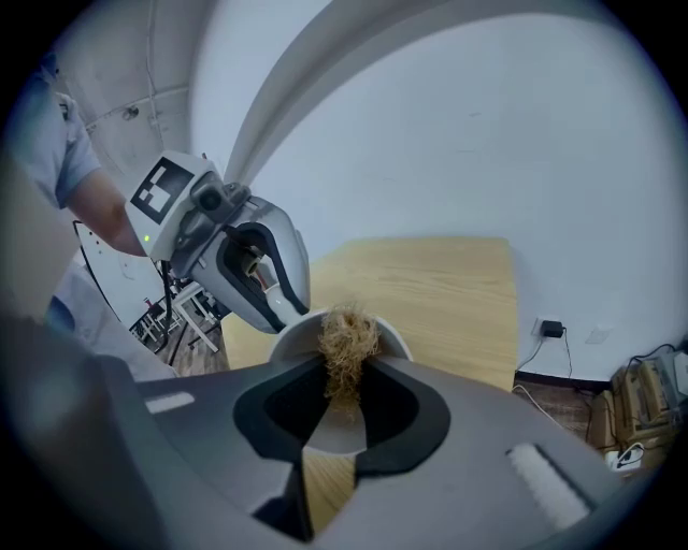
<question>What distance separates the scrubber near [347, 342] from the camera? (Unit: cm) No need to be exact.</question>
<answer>10 cm.</answer>
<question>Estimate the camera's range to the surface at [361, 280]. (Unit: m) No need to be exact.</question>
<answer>0.38 m.</answer>
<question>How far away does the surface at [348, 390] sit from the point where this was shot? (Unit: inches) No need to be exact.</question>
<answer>4 in.</answer>
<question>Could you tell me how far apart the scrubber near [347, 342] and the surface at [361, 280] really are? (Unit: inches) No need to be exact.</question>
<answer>11 in.</answer>
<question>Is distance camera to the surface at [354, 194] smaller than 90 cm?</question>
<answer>Yes.</answer>
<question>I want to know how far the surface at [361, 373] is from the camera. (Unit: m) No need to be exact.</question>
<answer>0.10 m.</answer>
